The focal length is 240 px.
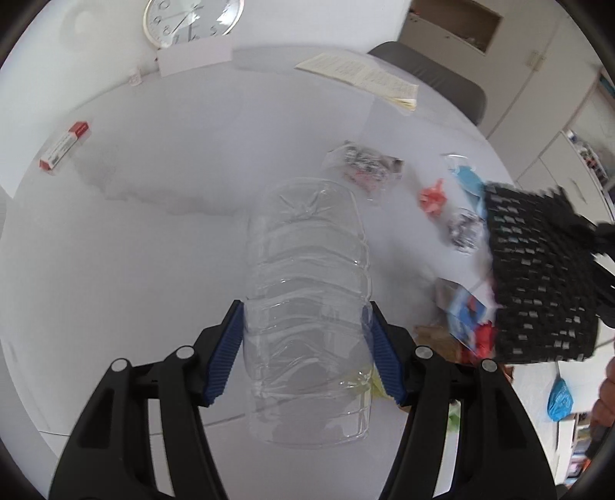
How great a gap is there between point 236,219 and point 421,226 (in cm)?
23.7

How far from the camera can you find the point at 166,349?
0.187 m

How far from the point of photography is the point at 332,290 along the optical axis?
0.354 feet

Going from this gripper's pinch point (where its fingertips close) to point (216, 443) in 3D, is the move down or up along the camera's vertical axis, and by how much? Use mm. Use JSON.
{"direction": "down", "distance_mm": 147}

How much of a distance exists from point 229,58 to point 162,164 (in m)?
0.411

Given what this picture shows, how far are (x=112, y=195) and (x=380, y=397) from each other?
41.5cm

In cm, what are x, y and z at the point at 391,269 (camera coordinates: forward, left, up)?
(25.6, -10.0, -2.1)

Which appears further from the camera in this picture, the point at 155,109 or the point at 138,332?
the point at 155,109

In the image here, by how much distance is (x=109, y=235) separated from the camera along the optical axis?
0.732 feet

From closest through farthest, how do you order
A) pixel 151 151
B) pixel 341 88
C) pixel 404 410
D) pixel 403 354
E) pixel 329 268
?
pixel 403 354 < pixel 329 268 < pixel 404 410 < pixel 151 151 < pixel 341 88

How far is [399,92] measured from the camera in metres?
0.466

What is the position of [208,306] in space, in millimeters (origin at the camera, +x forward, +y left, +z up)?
(212, 91, -54)

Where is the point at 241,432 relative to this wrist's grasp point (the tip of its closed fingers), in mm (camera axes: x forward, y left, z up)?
(35, 57, -134)

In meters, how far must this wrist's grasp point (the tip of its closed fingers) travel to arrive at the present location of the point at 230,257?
0.132

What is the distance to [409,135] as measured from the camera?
1.251 feet

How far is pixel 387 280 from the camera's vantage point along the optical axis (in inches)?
9.81

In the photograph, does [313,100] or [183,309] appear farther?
[313,100]

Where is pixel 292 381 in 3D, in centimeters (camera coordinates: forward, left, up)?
(9.1, 0.5, -5.7)

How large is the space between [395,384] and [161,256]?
247 millimetres

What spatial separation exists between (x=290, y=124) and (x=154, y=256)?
27.7cm

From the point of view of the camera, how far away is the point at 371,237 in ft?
0.884

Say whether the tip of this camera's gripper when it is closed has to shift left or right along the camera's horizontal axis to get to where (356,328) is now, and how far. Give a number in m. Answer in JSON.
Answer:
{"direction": "right", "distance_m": 0.024}

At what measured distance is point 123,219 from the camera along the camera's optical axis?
0.235 meters

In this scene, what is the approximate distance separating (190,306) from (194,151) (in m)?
0.219

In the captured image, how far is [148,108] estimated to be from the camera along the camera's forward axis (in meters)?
0.334

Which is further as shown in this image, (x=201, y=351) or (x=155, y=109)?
(x=155, y=109)

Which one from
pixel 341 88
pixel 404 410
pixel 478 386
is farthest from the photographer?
pixel 341 88
